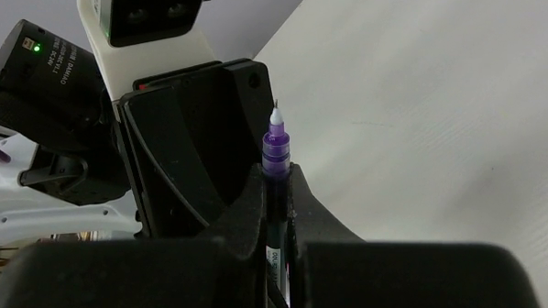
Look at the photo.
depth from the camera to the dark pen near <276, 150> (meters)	0.120
